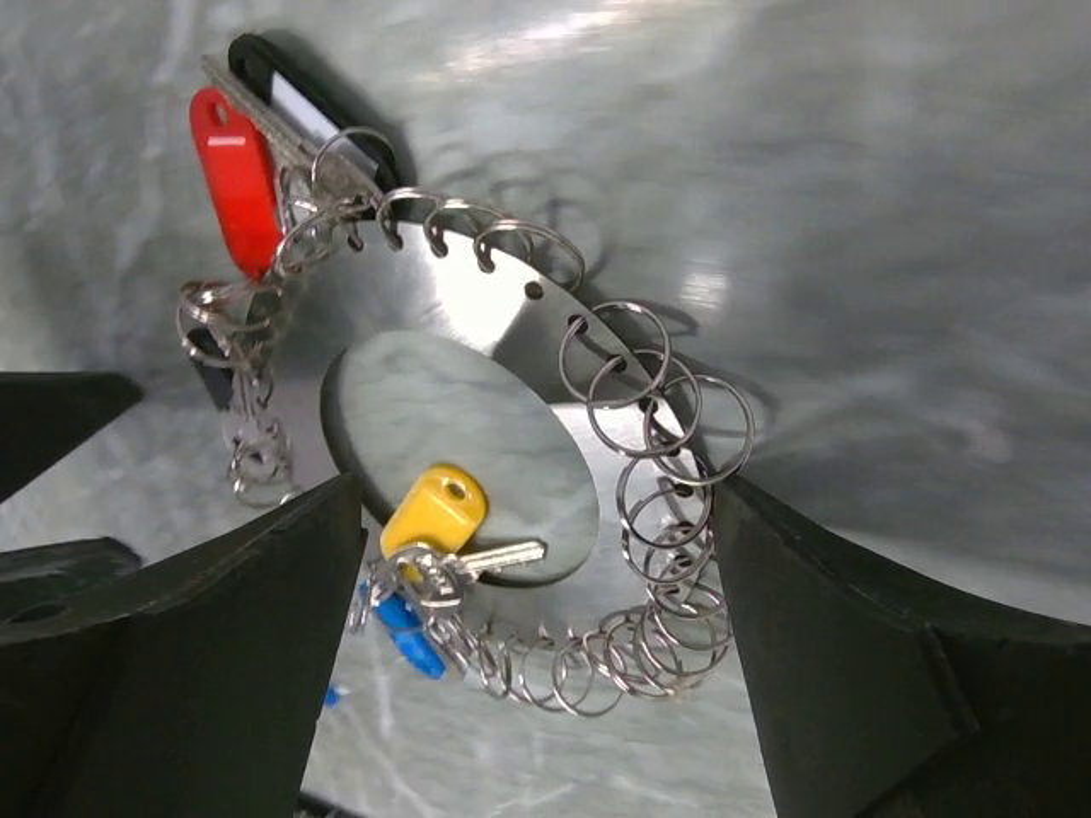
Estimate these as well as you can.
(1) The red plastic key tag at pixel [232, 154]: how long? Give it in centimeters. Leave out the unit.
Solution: 4.2
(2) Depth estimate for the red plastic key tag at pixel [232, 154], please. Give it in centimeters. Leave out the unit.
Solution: 15.4
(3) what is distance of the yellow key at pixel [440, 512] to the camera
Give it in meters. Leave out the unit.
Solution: 0.193
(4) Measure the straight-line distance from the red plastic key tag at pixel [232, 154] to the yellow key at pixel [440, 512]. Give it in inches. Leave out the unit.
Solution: 4.2
